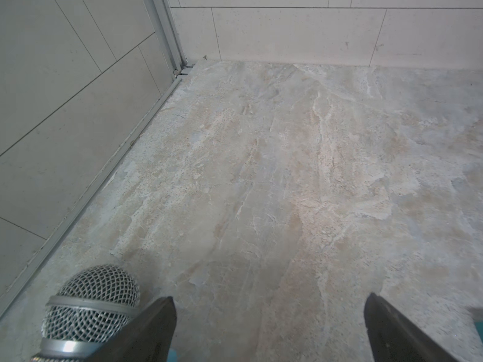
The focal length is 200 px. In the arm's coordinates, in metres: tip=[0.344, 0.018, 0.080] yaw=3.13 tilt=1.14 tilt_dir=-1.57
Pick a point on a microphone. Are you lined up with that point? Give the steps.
Microphone: pixel (91, 300)
Where the gripper would land, going straight down: (274, 323)
Gap right in the picture: about -0.106 m
Gap up in the picture: about 0.006 m
Picture right, in the arm's axes = (cos(yaw), sin(yaw)) = (cos(3.13), sin(3.13)) = (-1.000, 0.012)
Picture up, in the arm's axes = (-sin(yaw), cos(yaw)) = (-0.012, -1.000)
Move = gap right * picture right + gap up * picture up = -0.106 * (-1.000, 0.012) + 0.006 * (-0.012, -1.000) = (0.106, -0.007) m
Goal = tip + move = (0.344, 0.018) + (0.106, -0.007) = (0.450, 0.011) m
Distance to move = sqrt(0.106^2 + (-0.007)^2) = 0.106 m
Lined up (within 0.02 m)? 0.106 >= 0.02, so no
